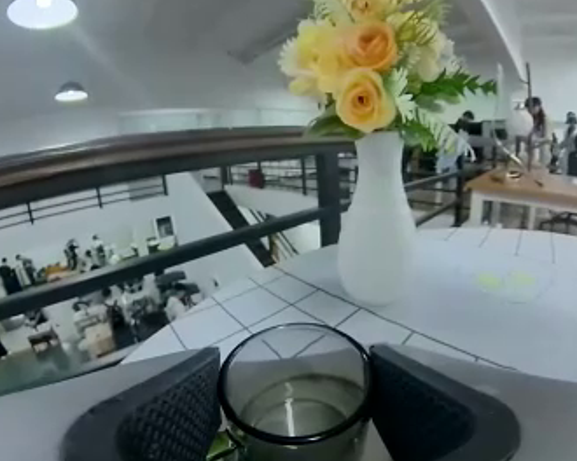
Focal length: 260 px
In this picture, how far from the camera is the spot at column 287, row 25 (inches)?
It's roughly 155.2in from the lens.

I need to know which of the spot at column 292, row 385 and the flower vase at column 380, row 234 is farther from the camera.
I'd go with the flower vase at column 380, row 234.

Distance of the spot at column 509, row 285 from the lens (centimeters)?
Approximately 30.7cm.

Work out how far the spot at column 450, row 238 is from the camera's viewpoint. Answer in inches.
About 19.5in from the camera.

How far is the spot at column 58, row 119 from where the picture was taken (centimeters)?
Depth: 340.2cm.

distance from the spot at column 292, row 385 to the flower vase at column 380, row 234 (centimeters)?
It's about 21.7cm.

